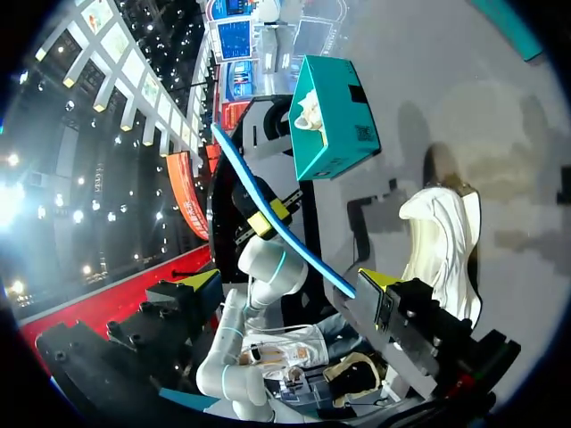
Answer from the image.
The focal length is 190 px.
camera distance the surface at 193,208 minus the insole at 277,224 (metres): 6.0
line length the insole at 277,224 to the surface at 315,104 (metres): 0.5
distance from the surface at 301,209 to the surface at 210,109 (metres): 6.5
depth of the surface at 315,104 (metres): 0.5
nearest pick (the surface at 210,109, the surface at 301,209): surface at 301,209
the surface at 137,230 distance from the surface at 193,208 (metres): 2.3
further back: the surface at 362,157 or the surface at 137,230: surface at 137,230
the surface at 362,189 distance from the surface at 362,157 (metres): 0.1
